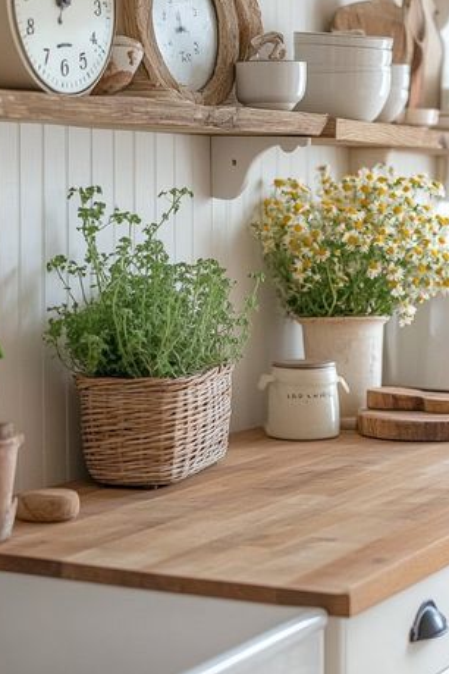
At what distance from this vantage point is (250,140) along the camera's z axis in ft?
8.58

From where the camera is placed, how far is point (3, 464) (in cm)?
185

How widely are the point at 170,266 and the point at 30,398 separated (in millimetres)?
303

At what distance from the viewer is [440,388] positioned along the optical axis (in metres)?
3.14

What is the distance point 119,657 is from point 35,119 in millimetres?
689

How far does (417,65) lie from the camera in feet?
10.6

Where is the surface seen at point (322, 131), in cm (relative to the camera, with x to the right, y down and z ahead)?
(17, -35, 256)

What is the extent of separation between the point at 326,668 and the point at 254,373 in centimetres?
121

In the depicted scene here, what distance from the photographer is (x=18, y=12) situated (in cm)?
198

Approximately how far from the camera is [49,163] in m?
2.24

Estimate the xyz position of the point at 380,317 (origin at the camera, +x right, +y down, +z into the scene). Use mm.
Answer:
(299, -37, 2851)

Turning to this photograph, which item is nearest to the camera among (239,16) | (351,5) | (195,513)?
(195,513)

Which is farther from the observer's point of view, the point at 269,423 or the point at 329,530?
the point at 269,423

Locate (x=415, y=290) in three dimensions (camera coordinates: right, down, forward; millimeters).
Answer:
(371, -91, 2884)

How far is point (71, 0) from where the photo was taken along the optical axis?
6.84 feet

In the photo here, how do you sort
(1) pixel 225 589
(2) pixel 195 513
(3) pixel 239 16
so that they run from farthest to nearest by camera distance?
(3) pixel 239 16 → (2) pixel 195 513 → (1) pixel 225 589

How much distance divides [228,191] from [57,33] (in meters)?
0.69

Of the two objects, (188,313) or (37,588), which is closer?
(37,588)

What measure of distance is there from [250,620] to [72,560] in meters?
0.24

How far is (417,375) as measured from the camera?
3.16 meters

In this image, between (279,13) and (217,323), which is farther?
(279,13)

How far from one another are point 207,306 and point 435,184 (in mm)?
855

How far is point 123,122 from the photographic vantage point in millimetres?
2045
